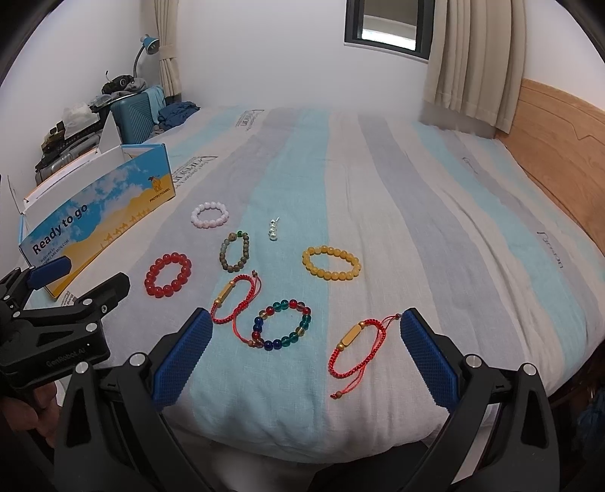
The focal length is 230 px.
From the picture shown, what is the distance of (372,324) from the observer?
24.2cm

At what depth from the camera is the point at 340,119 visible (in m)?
0.977

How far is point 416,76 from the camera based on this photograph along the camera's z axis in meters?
0.927

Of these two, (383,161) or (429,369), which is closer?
(429,369)

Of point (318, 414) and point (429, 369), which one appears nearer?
point (429, 369)

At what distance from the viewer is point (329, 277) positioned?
0.966 feet

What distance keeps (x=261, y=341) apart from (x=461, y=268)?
31.2cm

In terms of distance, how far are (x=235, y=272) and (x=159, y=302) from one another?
0.366 feet

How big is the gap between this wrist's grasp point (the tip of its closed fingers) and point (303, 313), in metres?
0.130

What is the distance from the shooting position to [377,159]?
2.200ft

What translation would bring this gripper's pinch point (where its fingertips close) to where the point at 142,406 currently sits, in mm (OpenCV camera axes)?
(-47, 7, -90)

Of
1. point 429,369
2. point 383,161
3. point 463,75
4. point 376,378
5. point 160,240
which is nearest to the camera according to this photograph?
point 429,369

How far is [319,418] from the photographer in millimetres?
170

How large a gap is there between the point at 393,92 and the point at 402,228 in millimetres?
1080

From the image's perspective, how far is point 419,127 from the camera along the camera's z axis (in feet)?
3.318

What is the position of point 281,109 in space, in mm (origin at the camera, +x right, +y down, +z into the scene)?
(-145, -702, 1043)

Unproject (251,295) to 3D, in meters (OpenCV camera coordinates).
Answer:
(-0.069, 0.058, 0.267)

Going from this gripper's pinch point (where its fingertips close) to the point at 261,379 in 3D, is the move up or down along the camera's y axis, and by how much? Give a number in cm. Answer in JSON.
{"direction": "down", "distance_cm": 9.2}

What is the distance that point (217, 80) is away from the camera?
99.6 centimetres

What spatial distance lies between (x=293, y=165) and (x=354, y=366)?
50.6cm

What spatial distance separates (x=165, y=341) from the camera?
0.072 m

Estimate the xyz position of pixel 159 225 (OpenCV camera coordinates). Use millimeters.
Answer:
(-265, -37, 350)

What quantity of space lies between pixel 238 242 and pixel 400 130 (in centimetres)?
98.1

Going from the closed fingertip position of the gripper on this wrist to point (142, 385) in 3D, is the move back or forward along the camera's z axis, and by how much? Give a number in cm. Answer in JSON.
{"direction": "back", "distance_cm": 8.2}

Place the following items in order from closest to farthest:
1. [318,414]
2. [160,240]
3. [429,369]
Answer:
[429,369] → [318,414] → [160,240]

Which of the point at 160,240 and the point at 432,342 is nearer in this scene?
the point at 432,342

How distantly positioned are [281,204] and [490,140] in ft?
4.776
